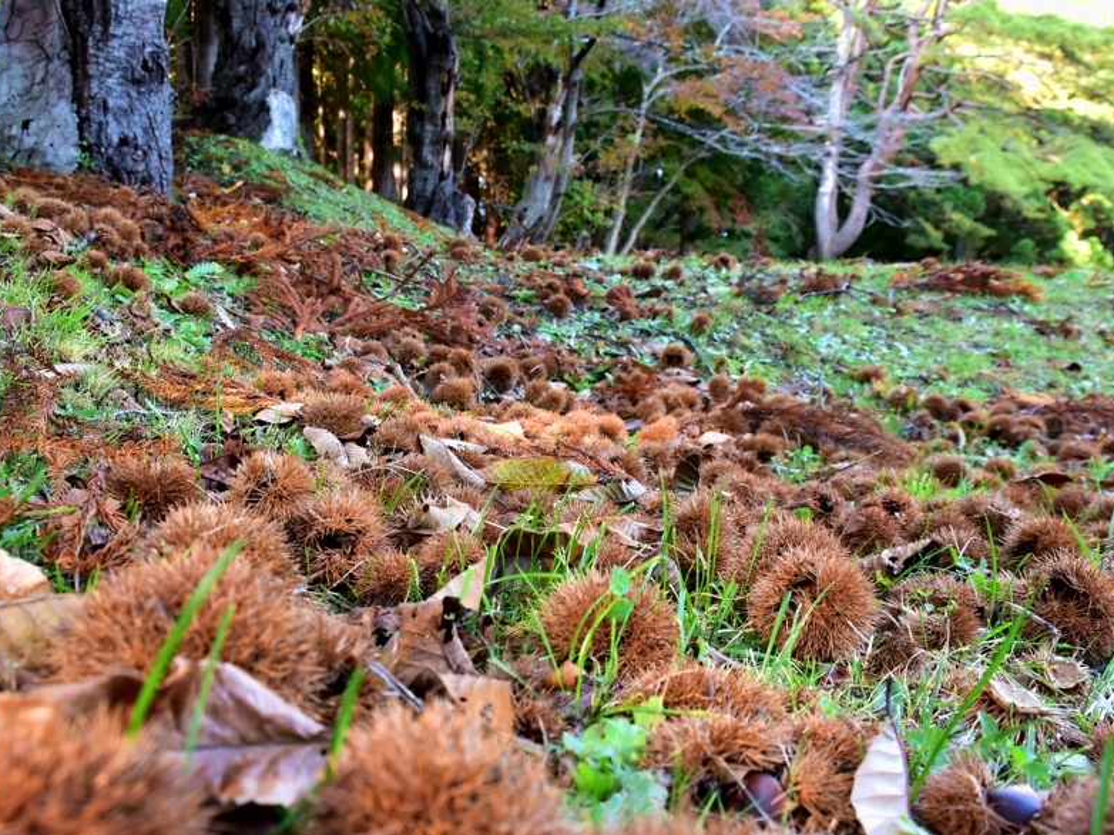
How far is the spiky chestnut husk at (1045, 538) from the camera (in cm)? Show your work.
Edges: (1001, 558), (1078, 539)
Real size ≈ 5.2 cm
Size in the image = √((1078 - 1001)² + (558 - 539)²) = 79 px
Focal length ≈ 1070 px
Depth = focal length × real size / size in the image = 1070 × 5.2 / 79 = 70.4 cm
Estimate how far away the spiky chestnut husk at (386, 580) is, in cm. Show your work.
Edges: (354, 576), (419, 576)
Real size ≈ 3.3 cm
Size in the image = 419 - 354 = 65 px
Depth = focal length × real size / size in the image = 1070 × 3.3 / 65 = 54.3 cm
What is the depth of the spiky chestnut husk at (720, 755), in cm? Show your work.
Edges: (647, 754), (790, 746)
Real size ≈ 5.7 cm
Size in the image = √((790 - 647)² + (754 - 746)²) = 143 px
Depth = focal length × real size / size in the image = 1070 × 5.7 / 143 = 42.7 cm
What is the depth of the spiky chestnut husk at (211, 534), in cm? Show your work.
Edges: (143, 543), (295, 570)
Real size ≈ 6.7 cm
Size in the image = √((295 - 143)² + (570 - 543)²) = 154 px
Depth = focal length × real size / size in the image = 1070 × 6.7 / 154 = 46.6 cm
